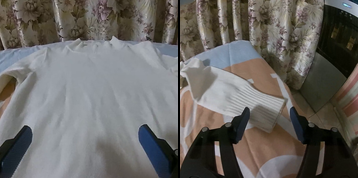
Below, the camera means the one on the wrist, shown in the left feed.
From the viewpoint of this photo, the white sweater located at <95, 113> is 8 in away.
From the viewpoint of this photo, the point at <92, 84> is 10 in away.
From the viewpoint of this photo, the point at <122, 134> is 7 in away.
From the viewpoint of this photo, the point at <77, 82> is 10 in away.
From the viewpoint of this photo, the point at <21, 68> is 12 in away.
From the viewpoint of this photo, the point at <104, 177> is 5 in away.
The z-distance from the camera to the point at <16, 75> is 10 in.
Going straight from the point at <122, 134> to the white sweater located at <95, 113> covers 2 in.
